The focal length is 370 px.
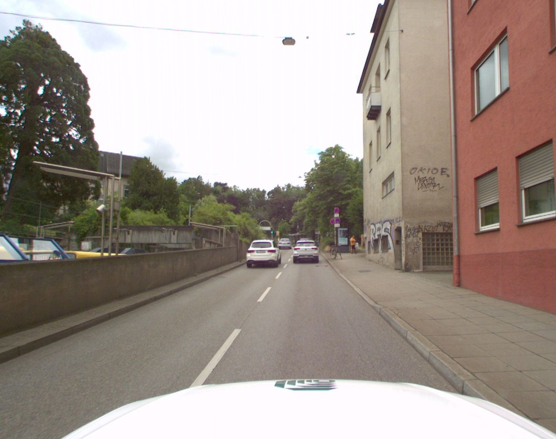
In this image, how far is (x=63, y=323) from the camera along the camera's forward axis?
665 centimetres

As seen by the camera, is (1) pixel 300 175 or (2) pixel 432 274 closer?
(2) pixel 432 274

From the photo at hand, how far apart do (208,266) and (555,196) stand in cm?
1409

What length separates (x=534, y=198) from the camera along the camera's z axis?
7449mm

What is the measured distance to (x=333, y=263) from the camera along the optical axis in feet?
71.1

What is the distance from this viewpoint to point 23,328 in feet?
19.7

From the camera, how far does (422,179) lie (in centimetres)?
1594

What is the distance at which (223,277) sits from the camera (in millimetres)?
16239

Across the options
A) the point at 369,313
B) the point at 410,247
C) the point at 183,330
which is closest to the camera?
the point at 183,330

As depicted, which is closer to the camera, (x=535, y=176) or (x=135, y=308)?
(x=535, y=176)

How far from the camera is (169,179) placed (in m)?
67.8

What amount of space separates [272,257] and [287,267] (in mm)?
1265

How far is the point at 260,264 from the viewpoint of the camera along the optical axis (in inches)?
835

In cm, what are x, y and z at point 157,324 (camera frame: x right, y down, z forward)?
(-225, 196, 702)

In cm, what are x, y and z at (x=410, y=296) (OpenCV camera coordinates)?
(330, 190, 893)

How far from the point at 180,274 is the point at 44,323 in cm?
695

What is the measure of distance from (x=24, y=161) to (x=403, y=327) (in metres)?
36.0

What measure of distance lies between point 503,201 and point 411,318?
364 centimetres

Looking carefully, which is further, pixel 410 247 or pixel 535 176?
pixel 410 247

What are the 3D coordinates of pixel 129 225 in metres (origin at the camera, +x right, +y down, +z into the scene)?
(-11.05, 0.48, 28.63)

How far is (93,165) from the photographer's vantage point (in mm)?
35222

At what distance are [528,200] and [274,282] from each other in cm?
899

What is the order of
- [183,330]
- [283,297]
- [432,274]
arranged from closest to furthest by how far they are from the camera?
[183,330] < [283,297] < [432,274]
